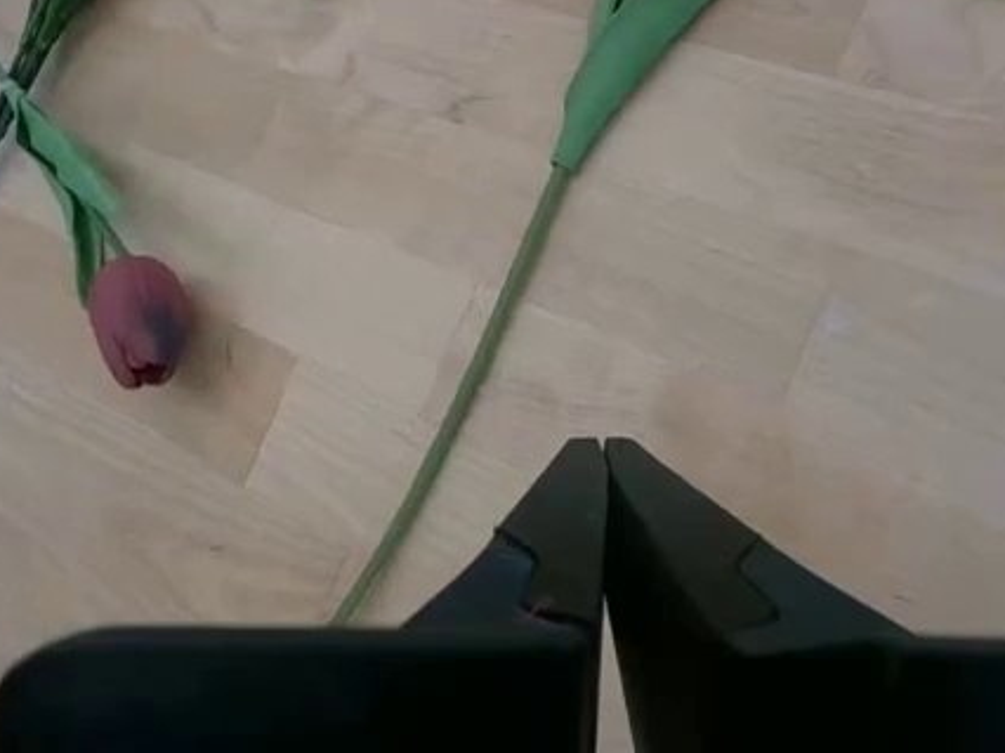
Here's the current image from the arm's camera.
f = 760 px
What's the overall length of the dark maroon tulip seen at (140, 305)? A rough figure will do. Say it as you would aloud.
Five centimetres
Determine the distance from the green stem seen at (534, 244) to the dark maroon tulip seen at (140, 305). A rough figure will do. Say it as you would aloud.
Thirteen centimetres
